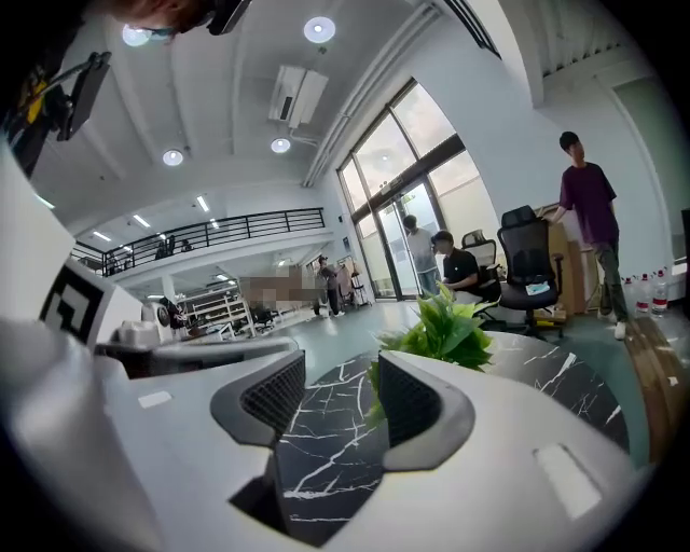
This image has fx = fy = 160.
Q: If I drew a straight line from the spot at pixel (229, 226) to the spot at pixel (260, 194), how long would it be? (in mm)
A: 1475 mm
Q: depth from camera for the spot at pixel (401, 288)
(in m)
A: 4.053 m
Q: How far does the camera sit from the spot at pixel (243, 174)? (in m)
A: 4.252 m
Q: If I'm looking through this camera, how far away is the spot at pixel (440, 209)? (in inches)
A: 104.4 in
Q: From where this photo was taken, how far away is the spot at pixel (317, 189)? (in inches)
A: 223.8 in
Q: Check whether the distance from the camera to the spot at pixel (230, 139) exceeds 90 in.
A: yes
